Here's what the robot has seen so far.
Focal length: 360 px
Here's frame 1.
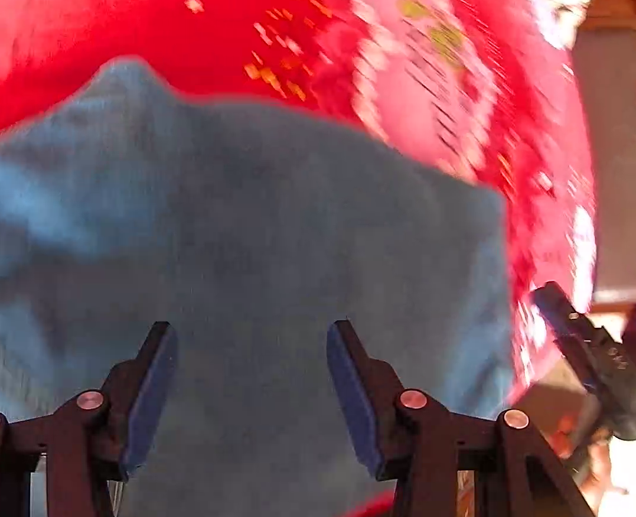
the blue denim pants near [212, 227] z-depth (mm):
145
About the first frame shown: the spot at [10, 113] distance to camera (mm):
104
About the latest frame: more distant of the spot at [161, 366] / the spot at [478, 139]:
spot at [478, 139]
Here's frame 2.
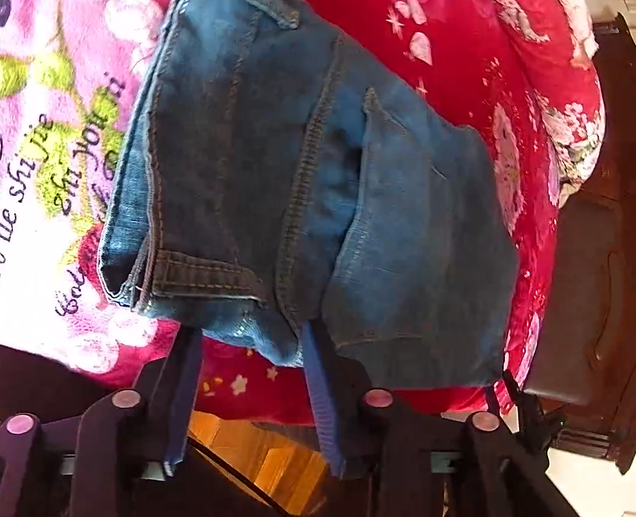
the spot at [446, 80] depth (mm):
352
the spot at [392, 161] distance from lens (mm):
219
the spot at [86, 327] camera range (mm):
132
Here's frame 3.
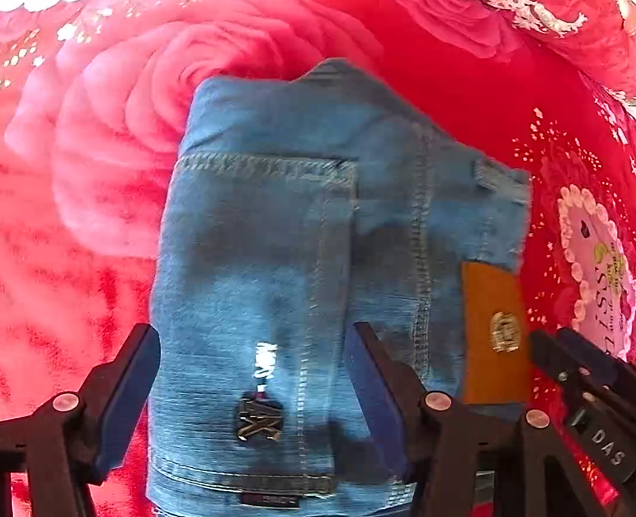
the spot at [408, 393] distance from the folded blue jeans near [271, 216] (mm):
90
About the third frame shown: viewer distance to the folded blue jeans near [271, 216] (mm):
146
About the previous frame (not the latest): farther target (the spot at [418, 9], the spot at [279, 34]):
spot at [418, 9]
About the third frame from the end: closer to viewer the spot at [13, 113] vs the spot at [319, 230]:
spot at [13, 113]
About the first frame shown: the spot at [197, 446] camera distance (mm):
144
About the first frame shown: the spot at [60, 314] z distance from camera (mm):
108
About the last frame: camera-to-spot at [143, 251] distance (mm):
166
